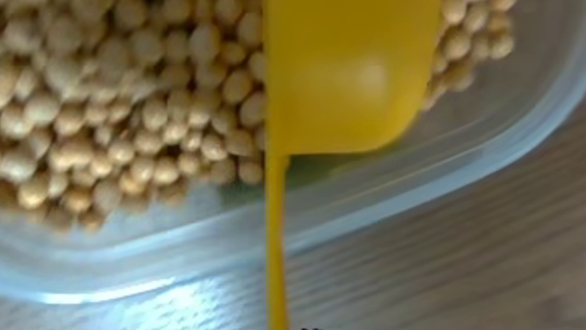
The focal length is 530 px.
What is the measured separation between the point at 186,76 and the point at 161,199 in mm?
30

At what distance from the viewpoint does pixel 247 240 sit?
0.12 metres

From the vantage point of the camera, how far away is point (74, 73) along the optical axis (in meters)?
0.11

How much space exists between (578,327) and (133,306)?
0.22m

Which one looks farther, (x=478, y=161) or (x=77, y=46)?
(x=478, y=161)

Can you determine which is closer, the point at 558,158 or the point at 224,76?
the point at 224,76

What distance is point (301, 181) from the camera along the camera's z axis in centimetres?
12.7

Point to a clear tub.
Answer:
[76, 263]

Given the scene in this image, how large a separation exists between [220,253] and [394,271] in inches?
4.81

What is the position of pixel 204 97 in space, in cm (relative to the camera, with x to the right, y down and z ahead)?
(-2.0, -1.5, 12.2)

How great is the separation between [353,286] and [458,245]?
48 mm

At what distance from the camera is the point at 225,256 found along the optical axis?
122 millimetres

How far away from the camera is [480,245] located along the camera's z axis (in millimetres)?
232

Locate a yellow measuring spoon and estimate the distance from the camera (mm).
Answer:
[353, 22], 97 mm

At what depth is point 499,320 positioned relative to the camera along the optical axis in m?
0.25

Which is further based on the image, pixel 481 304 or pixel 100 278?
pixel 481 304

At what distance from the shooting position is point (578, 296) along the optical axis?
0.26 m

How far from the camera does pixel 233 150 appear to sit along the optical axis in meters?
0.13

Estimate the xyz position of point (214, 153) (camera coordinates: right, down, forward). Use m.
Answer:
(-0.019, -0.003, 0.127)
